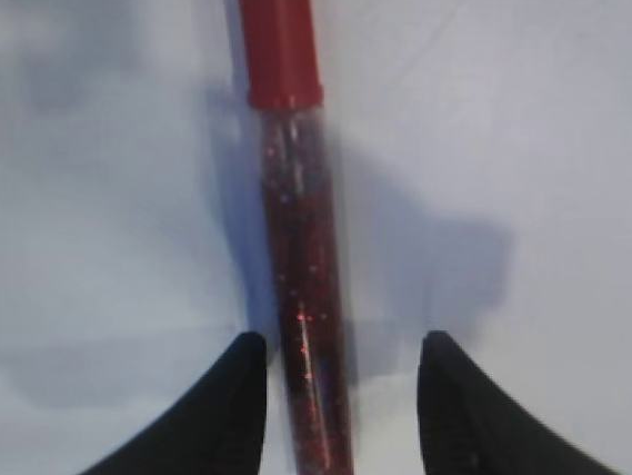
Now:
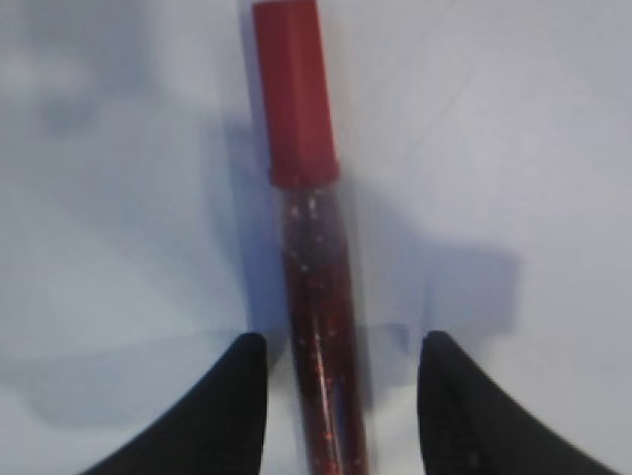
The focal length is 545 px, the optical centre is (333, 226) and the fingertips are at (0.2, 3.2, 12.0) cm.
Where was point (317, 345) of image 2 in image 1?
[297, 280]
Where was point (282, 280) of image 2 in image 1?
[263, 223]
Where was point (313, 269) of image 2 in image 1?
[294, 200]
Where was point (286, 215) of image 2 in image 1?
[265, 140]
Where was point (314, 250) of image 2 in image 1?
[295, 180]
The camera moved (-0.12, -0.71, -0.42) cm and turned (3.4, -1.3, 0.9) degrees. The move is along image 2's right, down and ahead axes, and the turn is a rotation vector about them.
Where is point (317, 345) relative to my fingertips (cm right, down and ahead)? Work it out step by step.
In image 1: (297, 280)
Lens distortion: small
With the camera's turn undone = (297, 280) rotated by (-3.4, 1.3, -0.9) degrees = (310, 313)
Shift in y = 313 - 345 = -32 px
Pixels from centre = 313 - 226 = 87 px
Depth = (focal length * move down - pixels from centre * move ahead) / shift = (545 * (-0.71) - 87 * (-0.42)) / (-32) = (-386.95 - (-36.54)) / (-32) = -350.41 / (-32) = 11.0 cm
Right of the camera = (x - centre x) * depth / focal length = (317 - 333) * 11.0 / 545 = -0.3 cm
Down from the camera = (y - centre y) * depth / focal length = (345 - 226) * 11.0 / 545 = 2.4 cm
Offset = (right, down, depth) - fingertips = (-0.3, 2.4, 11.0) - (0.2, 3.2, 12.0) = (-0.5, -0.8, -1.0) cm
Between the fingers? maybe
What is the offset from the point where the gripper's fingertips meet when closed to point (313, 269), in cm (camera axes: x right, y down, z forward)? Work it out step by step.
In image 1: (294, 200)
Lens distortion: small
With the camera's turn undone = (294, 200) rotated by (-3.4, 1.3, -0.9) degrees = (306, 233)
Shift in y = 233 - 269 = -36 px
Pixels from centre = 233 - 226 = 7 px
Depth = (focal length * move down - pixels from centre * move ahead) / shift = (545 * (-0.71) - 7 * (-0.42)) / (-36) = (-386.95 - (-2.94)) / (-36) = -384.01 / (-36) = 10.7 cm
Right of the camera = (x - centre x) * depth / focal length = (313 - 333) * 10.7 / 545 = -0.4 cm
Down from the camera = (y - centre y) * depth / focal length = (269 - 226) * 10.7 / 545 = 0.8 cm
Offset = (right, down, depth) - fingertips = (-0.4, 0.8, 10.7) - (0.2, 3.2, 12.0) = (-0.6, -2.4, -1.3) cm
Between the fingers? no
